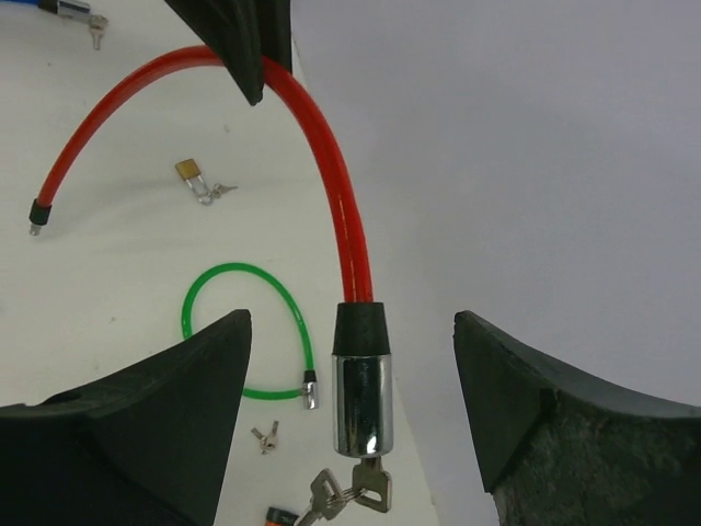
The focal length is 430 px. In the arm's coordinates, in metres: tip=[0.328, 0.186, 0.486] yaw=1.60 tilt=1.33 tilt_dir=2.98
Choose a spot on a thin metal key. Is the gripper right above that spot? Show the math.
Thin metal key: pixel (370, 479)
Spot straight below the gripper: (104, 405)
Gap right in the image ~ 0.036 m
Gap up in the image ~ -0.053 m
Image right, in the arm's axes = (cos(yaw), sin(yaw)) = (cos(1.60), sin(1.60)) = (-0.029, 1.000)
Image up, in the arm's axes = (-sin(yaw), cos(yaw)) = (-1.000, -0.029)
Move = gap right * image right + gap up * image up = 0.036 * (-0.029, 1.000) + (-0.053) * (-1.000, -0.029) = (0.052, 0.038) m
Target = tip + move = (0.328, 0.186) + (0.052, 0.038) = (0.380, 0.224) m
Distance to move = sqrt(0.052**2 + 0.038**2) = 0.064 m
Lined up (within 0.02 m)? 0.064 >= 0.02, so no
